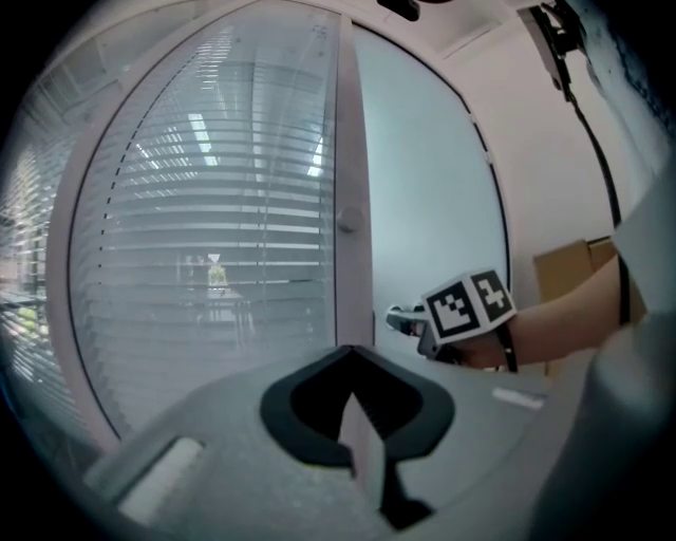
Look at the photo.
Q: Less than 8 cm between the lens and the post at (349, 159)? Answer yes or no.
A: no
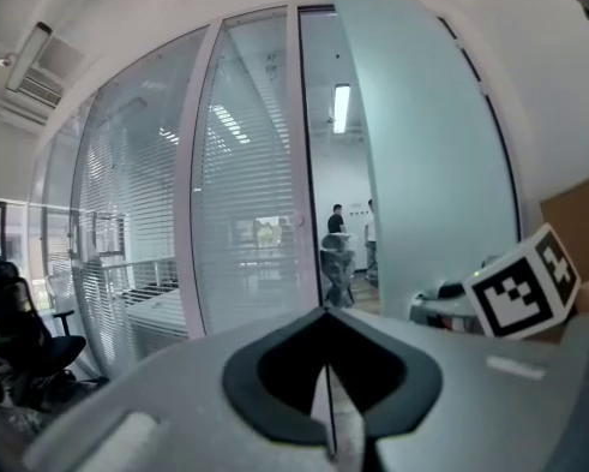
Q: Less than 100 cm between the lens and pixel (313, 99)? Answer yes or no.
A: no
